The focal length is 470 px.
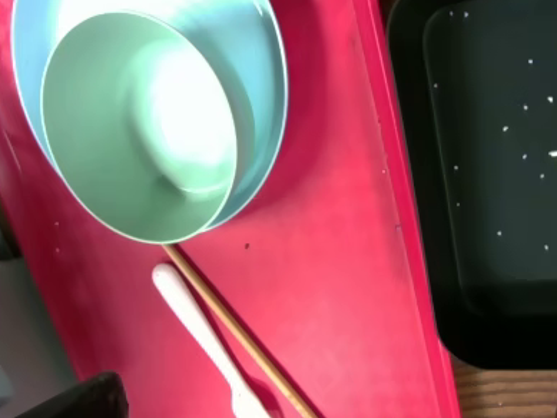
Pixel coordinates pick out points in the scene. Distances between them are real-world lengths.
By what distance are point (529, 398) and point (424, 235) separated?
133mm

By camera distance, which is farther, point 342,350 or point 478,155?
point 342,350

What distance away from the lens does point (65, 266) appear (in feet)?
1.243

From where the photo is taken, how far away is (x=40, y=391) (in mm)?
384

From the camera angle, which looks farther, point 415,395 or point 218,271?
point 218,271

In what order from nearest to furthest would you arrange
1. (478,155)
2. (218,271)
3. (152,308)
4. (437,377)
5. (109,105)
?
(478,155), (437,377), (109,105), (218,271), (152,308)

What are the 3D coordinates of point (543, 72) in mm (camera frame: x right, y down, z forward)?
(124, -64, 204)

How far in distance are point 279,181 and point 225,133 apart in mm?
42

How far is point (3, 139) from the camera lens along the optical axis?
362 mm

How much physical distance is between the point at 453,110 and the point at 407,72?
36mm

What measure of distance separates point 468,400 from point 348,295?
0.099 metres

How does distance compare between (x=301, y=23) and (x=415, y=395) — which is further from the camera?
(x=415, y=395)

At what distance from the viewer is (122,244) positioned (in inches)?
13.68

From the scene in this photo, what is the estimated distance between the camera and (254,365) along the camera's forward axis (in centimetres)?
32.8

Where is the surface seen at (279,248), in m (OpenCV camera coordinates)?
(0.002, 0.025, 0.293)

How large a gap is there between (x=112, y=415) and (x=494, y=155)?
204 mm

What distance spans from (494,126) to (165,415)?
33.2 cm

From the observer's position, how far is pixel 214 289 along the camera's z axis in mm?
324

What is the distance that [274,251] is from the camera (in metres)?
0.295

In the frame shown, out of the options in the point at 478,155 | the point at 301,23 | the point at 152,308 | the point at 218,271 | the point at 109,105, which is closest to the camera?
the point at 478,155

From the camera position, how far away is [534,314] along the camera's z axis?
0.774 ft

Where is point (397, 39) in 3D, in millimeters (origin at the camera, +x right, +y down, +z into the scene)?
(52, -74, 200)

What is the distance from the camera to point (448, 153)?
0.766 ft
